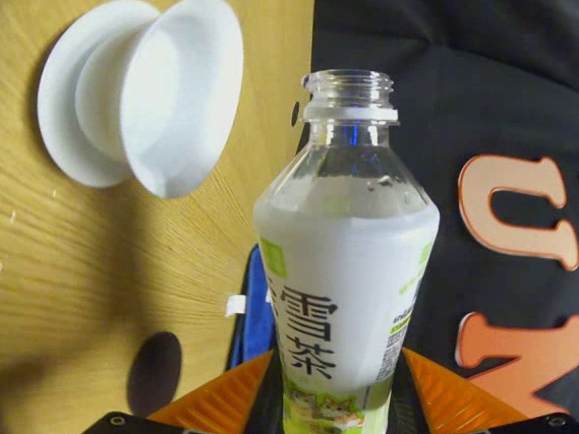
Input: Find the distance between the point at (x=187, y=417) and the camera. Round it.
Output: 9 cm
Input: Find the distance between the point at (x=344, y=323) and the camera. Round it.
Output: 9 cm
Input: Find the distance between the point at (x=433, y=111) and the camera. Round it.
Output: 71 cm
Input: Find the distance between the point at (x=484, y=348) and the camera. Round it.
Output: 48 cm
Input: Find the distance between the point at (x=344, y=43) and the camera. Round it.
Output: 77 cm
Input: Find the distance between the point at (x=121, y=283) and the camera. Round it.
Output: 15 cm
